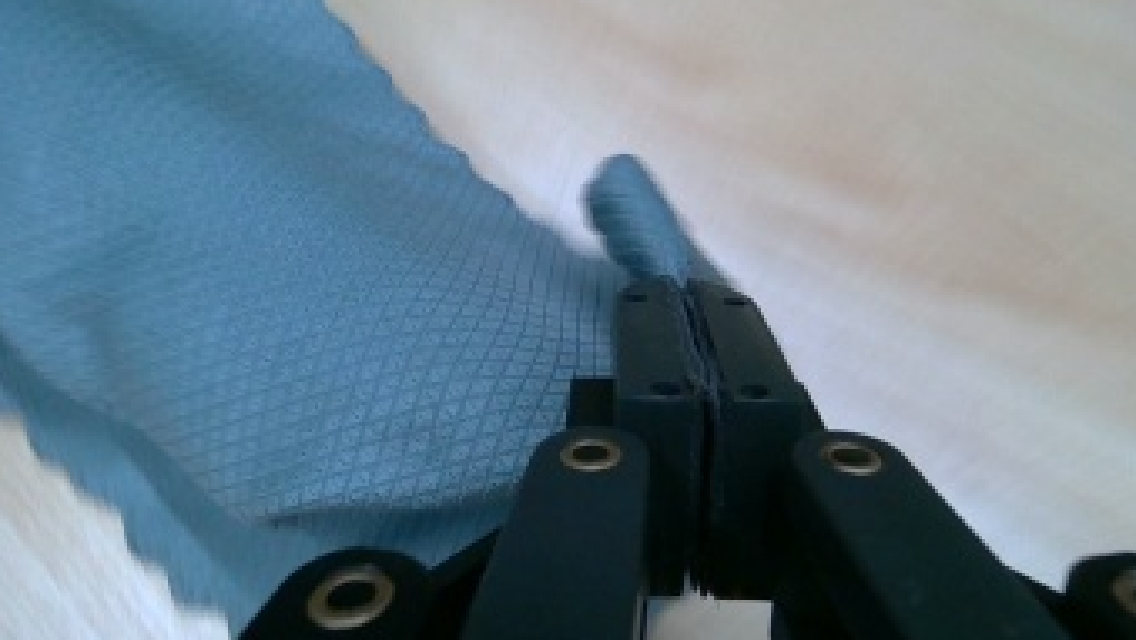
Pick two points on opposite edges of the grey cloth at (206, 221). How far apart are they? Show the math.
True size: about 9.8 cm
Endpoints: (27, 420), (357, 54)
Size in the image = sqrt((357 - 27)^2 + (420 - 54)^2) = 493 px
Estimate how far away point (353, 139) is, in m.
0.148
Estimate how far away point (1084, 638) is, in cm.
5.6
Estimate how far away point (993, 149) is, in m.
0.176
